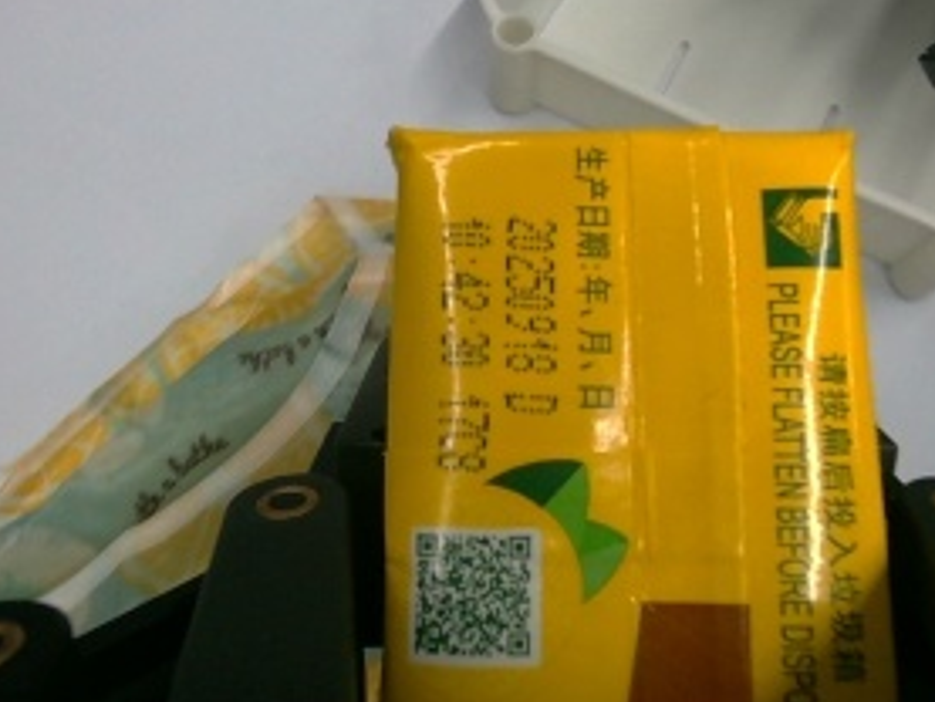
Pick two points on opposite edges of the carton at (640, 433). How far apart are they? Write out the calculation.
Actual span ~ 4.7 cm
Opposite edges: (389, 433), (875, 433)
Span in pixels = 875 - 389 = 486 px
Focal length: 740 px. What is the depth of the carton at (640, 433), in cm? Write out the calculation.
Distance = focal length * actual span / span in pixels = 740 * 4.7 / 486 = 7.2 cm
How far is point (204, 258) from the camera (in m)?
0.256
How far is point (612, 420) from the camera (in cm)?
7.0
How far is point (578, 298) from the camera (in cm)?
7.1
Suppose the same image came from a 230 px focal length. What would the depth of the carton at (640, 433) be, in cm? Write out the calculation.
Distance = focal length * actual span / span in pixels = 230 * 4.7 / 486 = 2.2 cm
